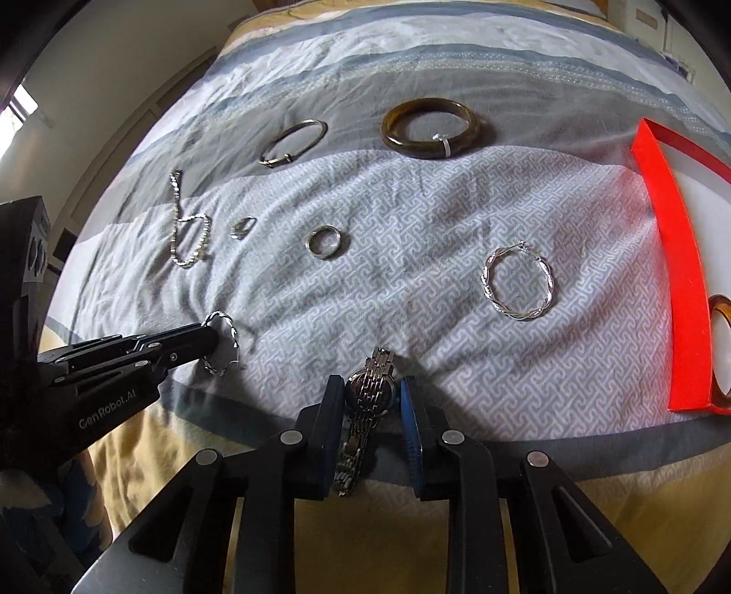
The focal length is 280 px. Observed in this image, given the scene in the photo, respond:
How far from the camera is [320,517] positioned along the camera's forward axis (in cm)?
10.6

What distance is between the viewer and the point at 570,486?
4.9 cm

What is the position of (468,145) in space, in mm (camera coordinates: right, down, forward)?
(65, -113, 159)

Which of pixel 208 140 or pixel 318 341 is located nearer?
pixel 318 341

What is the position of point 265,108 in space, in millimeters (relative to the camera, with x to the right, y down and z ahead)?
(-137, -260, 271)

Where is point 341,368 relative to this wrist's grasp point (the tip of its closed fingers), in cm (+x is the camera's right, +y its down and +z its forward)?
(-1.6, -1.0, 0.2)

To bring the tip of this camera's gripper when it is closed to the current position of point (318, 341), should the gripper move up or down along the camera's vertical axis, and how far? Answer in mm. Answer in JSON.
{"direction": "up", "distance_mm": 22}

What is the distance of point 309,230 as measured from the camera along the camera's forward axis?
0.166 meters

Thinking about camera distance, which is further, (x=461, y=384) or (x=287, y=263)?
(x=287, y=263)

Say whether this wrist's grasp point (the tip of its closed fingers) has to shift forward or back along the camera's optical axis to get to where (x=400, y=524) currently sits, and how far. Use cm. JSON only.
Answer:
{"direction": "back", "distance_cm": 3.1}

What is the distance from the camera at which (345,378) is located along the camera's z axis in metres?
0.129

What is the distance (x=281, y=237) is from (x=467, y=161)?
12.9cm

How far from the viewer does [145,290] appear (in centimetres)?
19.6

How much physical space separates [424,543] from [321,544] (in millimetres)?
49

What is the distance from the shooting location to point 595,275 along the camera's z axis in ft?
0.375

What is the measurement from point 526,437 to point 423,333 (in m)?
0.068

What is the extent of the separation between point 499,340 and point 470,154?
0.123 m

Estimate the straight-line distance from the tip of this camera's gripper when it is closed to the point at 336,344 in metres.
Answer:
0.028

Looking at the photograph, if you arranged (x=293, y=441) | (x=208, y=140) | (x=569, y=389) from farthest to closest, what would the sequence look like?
(x=208, y=140) → (x=569, y=389) → (x=293, y=441)

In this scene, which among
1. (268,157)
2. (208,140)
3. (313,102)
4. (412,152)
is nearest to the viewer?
(412,152)

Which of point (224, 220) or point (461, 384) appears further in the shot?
point (224, 220)

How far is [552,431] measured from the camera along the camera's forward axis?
3.80 inches

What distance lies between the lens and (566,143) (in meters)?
0.144

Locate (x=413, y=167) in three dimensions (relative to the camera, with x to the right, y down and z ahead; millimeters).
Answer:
(27, -94, 165)

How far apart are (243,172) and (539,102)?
281 millimetres

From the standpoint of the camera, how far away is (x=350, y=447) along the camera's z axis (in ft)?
0.367

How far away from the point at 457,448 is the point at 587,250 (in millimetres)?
130
